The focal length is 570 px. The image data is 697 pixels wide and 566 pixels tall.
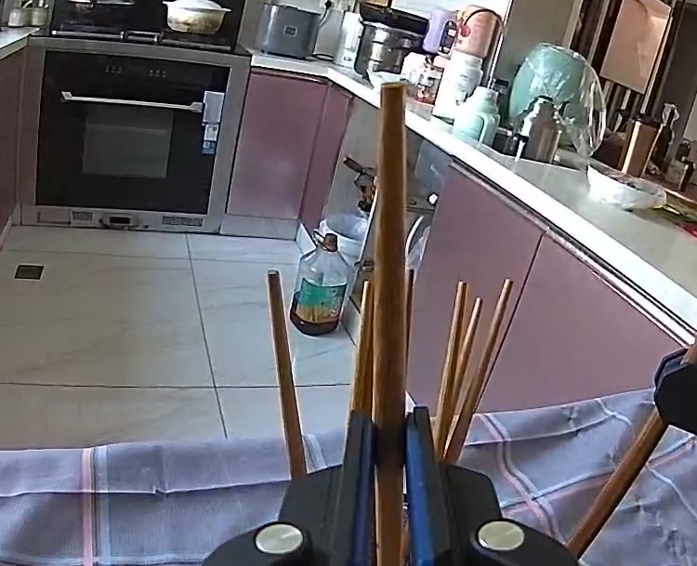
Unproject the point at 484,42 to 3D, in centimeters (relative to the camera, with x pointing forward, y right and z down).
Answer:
(169.6, 43.1, -77.9)

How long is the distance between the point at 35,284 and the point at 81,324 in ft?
0.987

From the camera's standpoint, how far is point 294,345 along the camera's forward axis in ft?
6.153

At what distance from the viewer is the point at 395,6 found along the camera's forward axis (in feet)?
8.030

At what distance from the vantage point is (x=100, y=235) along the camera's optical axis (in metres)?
2.231

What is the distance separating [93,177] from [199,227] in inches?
20.46

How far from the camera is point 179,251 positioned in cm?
227.0

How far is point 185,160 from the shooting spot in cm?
226.7

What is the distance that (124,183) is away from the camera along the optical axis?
87.95 inches

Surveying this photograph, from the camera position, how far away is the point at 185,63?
6.782 ft

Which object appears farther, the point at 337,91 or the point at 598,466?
the point at 337,91

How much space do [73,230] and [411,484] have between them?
2436mm

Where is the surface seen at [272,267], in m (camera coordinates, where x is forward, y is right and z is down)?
(2.328, -0.309, -0.065)

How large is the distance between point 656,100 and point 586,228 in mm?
3566

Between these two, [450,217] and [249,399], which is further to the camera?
[249,399]

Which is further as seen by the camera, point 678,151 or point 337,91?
point 678,151

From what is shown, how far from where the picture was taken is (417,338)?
1576 millimetres

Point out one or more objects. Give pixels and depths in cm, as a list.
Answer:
- light wooden chopstick [387, 275]: 10.9 cm
